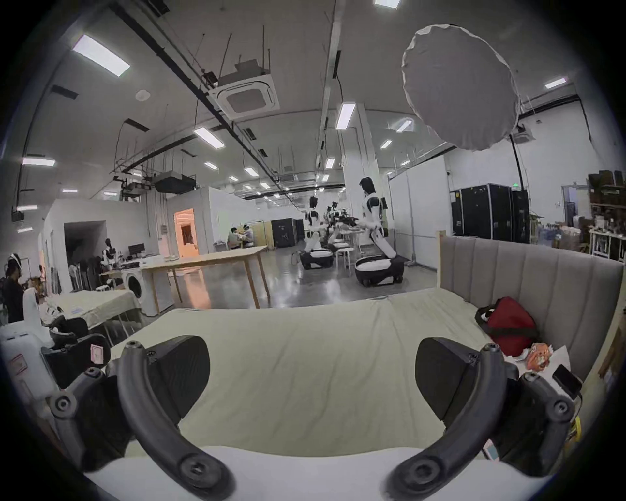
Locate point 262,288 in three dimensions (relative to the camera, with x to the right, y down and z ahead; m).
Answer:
(-0.883, 0.668, 3.145)

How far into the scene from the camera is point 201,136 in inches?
126.84

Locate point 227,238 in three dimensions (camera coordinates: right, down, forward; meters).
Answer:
(-3.663, -0.539, 7.344)

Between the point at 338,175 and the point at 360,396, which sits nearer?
the point at 360,396

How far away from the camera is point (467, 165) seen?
494.1cm

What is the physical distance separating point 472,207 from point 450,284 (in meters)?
3.48

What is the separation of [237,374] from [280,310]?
1.877ft

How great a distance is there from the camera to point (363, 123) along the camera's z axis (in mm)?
5232

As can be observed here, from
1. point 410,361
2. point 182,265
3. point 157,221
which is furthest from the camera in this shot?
point 157,221

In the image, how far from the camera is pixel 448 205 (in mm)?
2074

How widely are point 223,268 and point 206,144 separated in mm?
5288

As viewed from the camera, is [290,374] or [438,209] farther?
[438,209]

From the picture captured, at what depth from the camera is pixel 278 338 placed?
0.78 meters

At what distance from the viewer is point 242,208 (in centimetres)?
849.0

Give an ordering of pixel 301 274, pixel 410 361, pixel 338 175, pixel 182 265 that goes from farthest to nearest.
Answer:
pixel 338 175, pixel 301 274, pixel 182 265, pixel 410 361

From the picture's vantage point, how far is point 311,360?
60.8 centimetres

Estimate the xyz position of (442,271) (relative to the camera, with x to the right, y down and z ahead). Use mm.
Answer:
(838, 133, 1006)

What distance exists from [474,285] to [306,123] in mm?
7344

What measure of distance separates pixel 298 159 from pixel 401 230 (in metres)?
7.15

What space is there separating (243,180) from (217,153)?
187.8 centimetres

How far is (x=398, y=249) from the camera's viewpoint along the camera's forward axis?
3.72m

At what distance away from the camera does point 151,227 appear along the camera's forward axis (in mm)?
5617
